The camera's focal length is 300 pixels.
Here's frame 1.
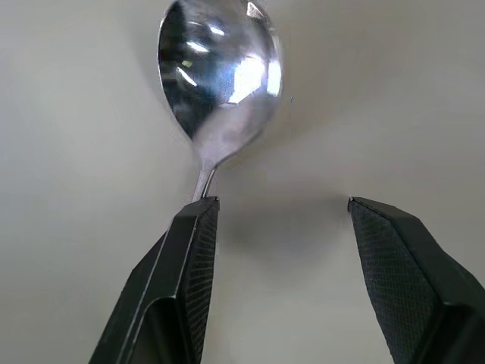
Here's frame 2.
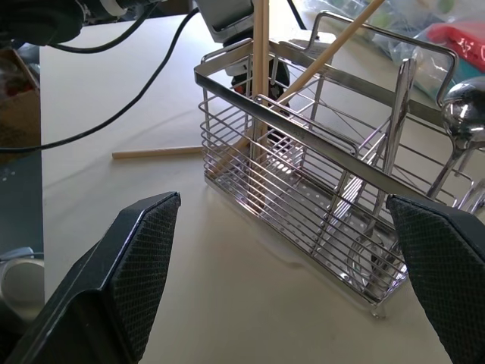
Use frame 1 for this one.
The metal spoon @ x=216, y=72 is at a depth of 9 centimeters.
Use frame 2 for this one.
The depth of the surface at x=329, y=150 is 17 centimeters.
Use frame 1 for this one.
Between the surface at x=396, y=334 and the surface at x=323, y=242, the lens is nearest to the surface at x=396, y=334.
